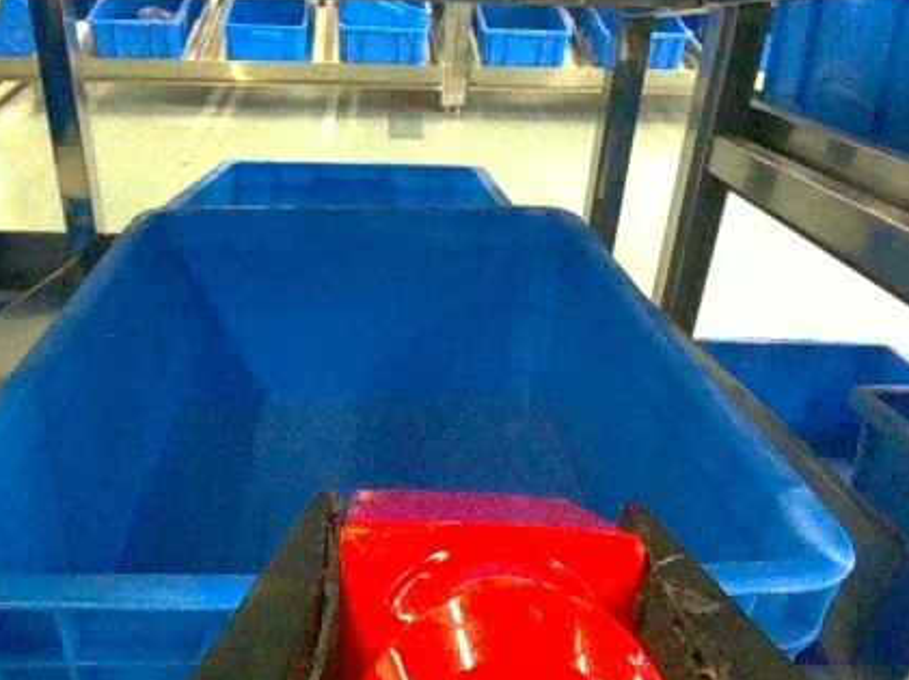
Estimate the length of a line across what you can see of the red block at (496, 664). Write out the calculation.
Physical size ≈ 2.8 cm
Edge pixels: (342, 664), (650, 664)
Apparent size = 650 − 342 = 308 px
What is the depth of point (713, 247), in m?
1.043
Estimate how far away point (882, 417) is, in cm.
78.2
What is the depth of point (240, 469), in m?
0.629
